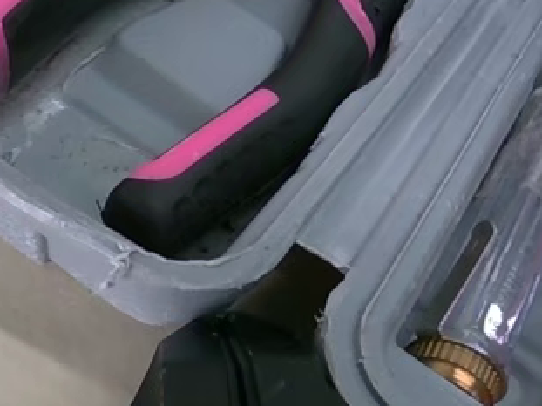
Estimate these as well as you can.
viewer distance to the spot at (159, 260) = 8.4 centimeters
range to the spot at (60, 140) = 10.7 centimeters
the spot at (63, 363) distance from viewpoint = 9.5 centimeters
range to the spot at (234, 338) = 8.6 centimeters
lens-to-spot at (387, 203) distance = 10.2 centimeters
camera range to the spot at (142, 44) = 11.9 centimeters
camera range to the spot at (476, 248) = 10.6 centimeters
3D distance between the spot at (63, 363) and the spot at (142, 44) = 5.7 centimeters
